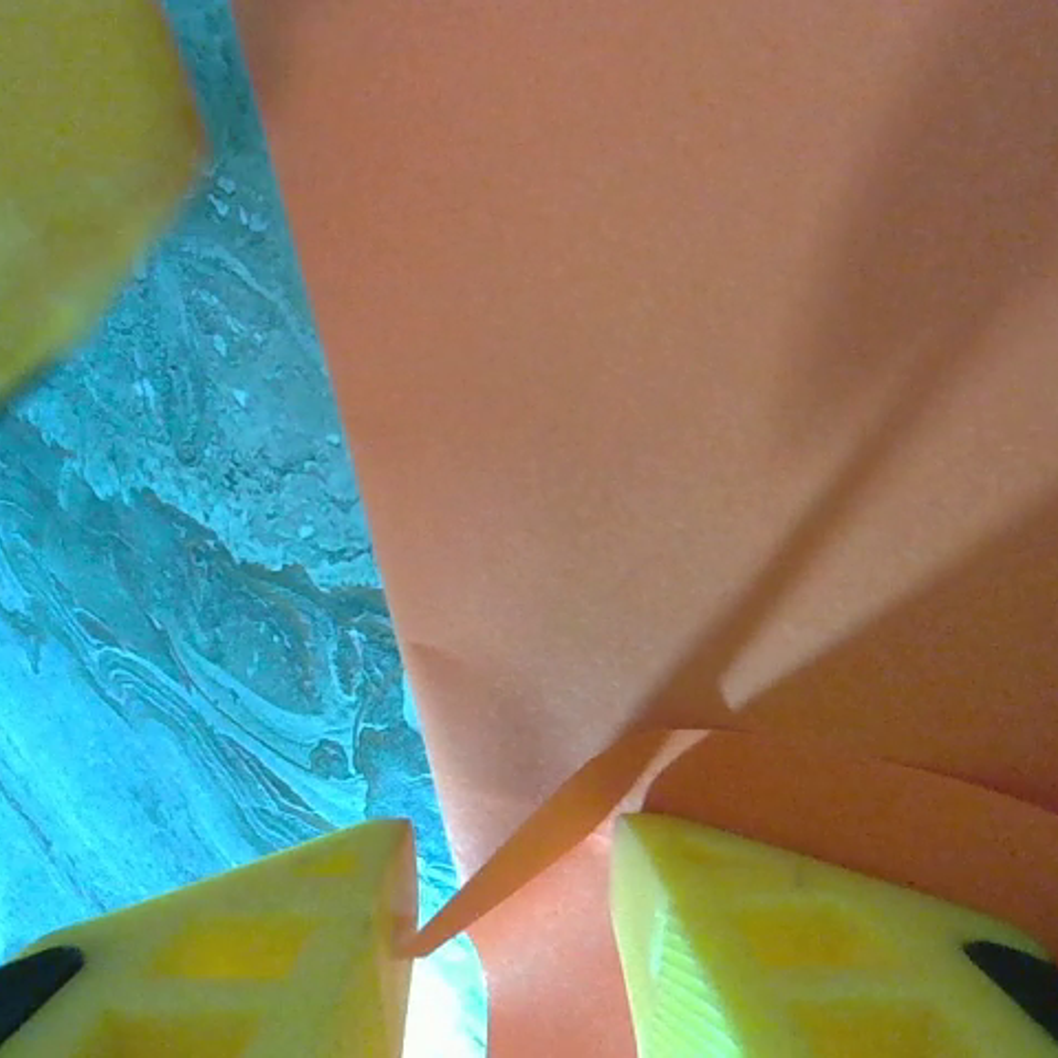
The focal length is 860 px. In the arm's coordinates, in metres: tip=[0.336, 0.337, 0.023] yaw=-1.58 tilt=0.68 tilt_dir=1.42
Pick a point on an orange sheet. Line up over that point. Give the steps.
Orange sheet: pixel (770, 340)
Where the gripper would land: (553, 831)
Error right in the picture ~ 0.021 m
Error up in the picture ~ 0.056 m
Picture right, in the arm's axes = (cos(yaw), sin(yaw)) = (cos(-1.58), sin(-1.58)) = (-0.009, -1.000)
Picture up, in the arm's axes = (-sin(yaw), cos(yaw)) = (1.000, -0.009)
Move = error right * picture right + error up * picture up = 0.021 * (-0.009, -1.000) + 0.056 * (1.000, -0.009) = (0.056, -0.022) m
New position = tip + move = (0.336, 0.337) + (0.056, -0.022) = (0.392, 0.315) m
Length of the move = sqrt(0.056**2 + (-0.022)**2) = 0.060 m
Lined up before the move (within 0.02 m)? 0.060 >= 0.02, so no
